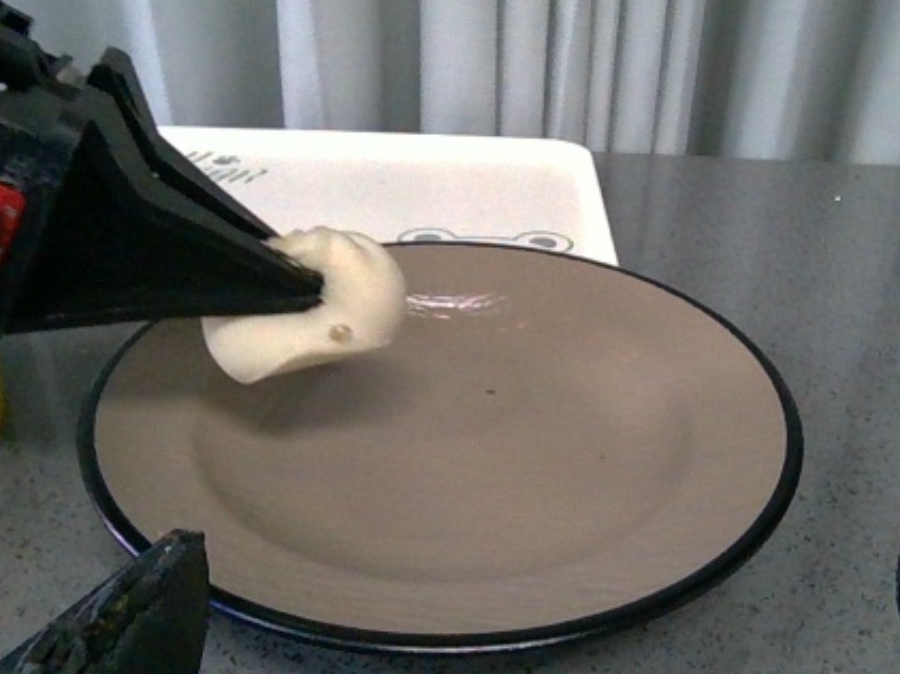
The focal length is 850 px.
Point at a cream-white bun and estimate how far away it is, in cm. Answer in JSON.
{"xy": [363, 308], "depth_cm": 25.5}
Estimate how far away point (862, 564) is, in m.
0.273
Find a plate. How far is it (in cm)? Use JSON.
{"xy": [566, 451], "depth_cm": 29.1}
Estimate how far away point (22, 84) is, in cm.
20.9
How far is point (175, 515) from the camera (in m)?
0.227
